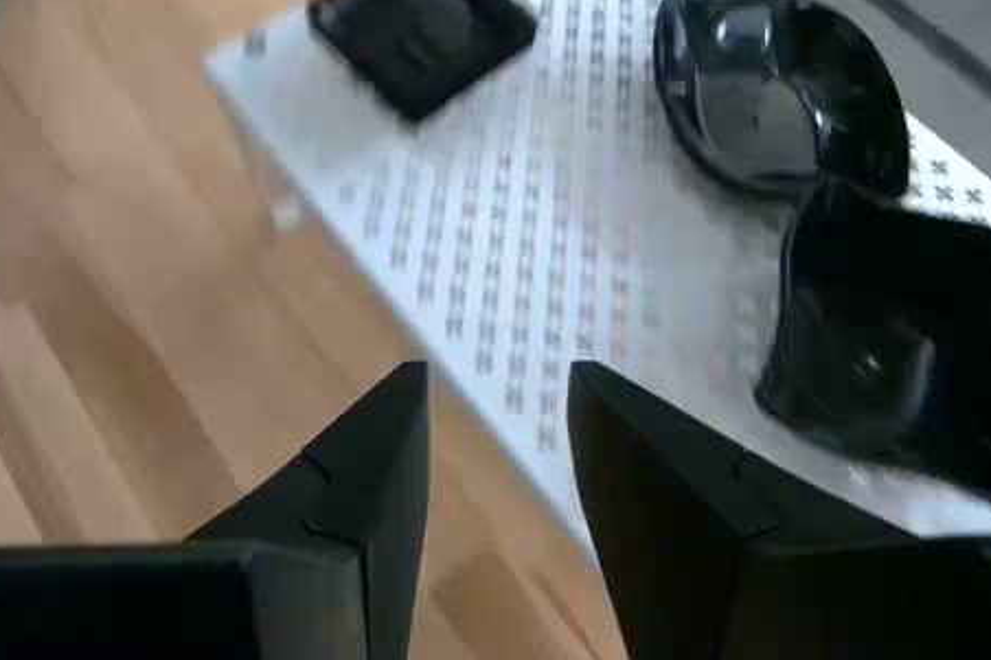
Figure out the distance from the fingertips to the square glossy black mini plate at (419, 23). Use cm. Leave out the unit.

19.4

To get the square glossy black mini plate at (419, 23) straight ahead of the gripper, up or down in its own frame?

up

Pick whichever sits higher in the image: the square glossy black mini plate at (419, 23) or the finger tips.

the square glossy black mini plate at (419, 23)

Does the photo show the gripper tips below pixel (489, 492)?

no

